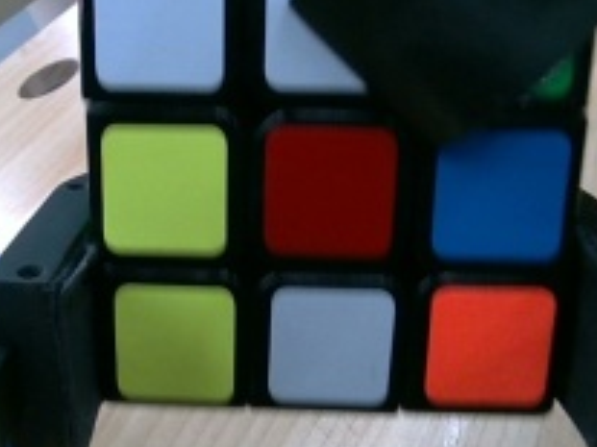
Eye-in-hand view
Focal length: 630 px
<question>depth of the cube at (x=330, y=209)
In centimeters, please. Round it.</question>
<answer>8cm</answer>
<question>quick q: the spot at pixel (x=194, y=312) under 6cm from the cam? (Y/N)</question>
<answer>N</answer>
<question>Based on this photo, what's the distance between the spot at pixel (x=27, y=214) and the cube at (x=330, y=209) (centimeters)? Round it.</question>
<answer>29cm</answer>
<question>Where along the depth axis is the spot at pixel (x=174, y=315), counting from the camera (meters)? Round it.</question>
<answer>0.08m</answer>
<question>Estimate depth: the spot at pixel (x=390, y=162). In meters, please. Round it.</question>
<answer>0.07m</answer>
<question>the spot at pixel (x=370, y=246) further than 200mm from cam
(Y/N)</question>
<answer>N</answer>
